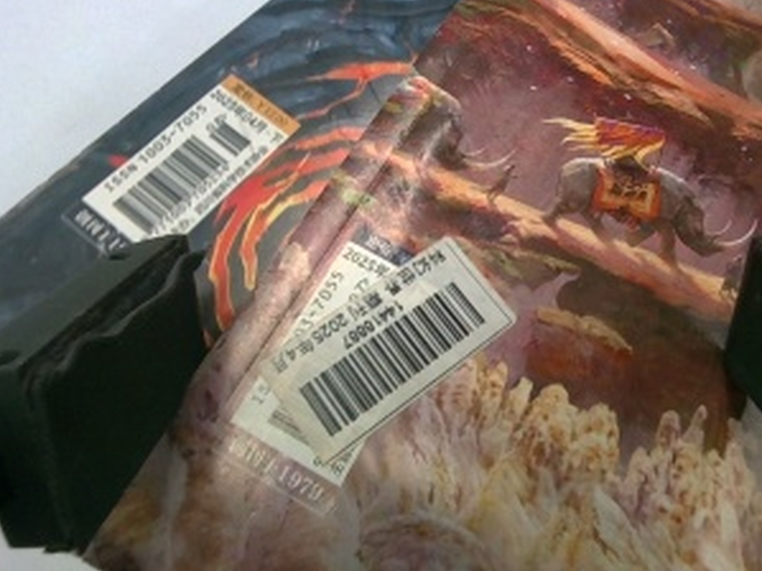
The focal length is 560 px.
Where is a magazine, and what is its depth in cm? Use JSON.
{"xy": [207, 169], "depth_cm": 10.9}
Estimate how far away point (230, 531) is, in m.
0.08
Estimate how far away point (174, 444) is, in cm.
8.1
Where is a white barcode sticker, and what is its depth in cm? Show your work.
Position in the image: (345, 375)
Opposite edges: (291, 415), (479, 276)
Span in pixels = √((479 - 291)² + (415 - 276)²) = 234 px
True span ≈ 3.7 cm
Depth = focal length · true span / span in pixels = 560 · 3.7 / 234 = 8.9 cm
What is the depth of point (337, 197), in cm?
9.8
